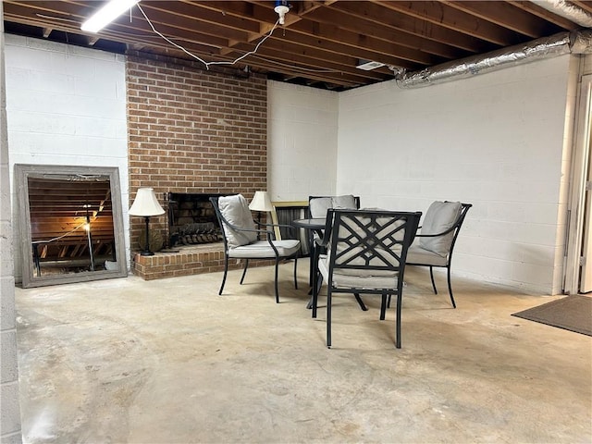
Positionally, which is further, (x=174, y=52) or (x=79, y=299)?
(x=174, y=52)

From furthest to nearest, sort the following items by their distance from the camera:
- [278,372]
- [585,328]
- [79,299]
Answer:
1. [79,299]
2. [585,328]
3. [278,372]

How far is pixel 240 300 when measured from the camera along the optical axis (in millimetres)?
3709

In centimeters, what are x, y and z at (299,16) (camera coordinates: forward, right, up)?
(339, 3, 173)

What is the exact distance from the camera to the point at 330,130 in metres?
6.43

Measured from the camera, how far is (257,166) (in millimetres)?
5711

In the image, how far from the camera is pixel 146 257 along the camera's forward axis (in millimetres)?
4438

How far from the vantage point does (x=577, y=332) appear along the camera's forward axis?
2998 mm

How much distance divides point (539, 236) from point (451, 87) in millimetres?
2004

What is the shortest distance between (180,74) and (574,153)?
14.4 feet

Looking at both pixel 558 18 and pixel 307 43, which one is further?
pixel 307 43

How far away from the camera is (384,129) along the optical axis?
18.7 feet

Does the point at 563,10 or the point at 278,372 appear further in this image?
the point at 563,10

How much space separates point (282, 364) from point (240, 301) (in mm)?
1360

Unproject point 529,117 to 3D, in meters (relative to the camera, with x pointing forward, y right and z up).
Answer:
(4.09, 2.37, 1.06)

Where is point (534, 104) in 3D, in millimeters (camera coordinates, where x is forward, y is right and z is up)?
(4051, 2397, 1178)

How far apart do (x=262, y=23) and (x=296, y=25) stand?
1.05 feet

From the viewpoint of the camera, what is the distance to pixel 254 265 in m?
5.23

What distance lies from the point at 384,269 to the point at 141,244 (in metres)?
3.19

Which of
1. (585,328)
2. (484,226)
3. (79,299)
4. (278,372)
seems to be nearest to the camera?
(278,372)

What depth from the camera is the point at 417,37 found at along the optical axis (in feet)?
13.8

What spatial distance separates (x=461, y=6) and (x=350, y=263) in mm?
2230

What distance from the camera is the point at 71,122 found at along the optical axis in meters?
4.39
